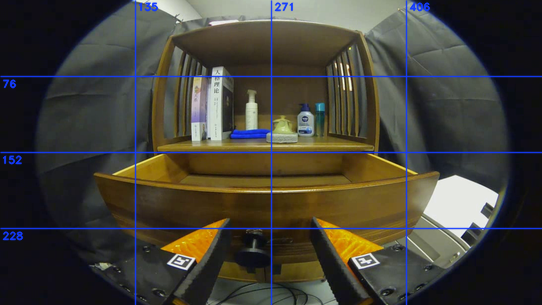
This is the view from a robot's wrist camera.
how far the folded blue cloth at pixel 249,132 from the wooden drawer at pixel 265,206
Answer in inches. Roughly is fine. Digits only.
16
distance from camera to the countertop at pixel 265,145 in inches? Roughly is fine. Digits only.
13
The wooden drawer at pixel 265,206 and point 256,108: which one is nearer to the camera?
wooden drawer at pixel 265,206
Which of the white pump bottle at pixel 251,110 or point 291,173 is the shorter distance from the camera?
point 291,173
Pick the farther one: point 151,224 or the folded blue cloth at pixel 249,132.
folded blue cloth at pixel 249,132
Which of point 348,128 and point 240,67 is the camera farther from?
point 240,67
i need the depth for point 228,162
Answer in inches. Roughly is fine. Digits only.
18
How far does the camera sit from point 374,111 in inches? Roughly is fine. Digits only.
12
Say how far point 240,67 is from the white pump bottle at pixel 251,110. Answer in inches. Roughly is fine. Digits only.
11
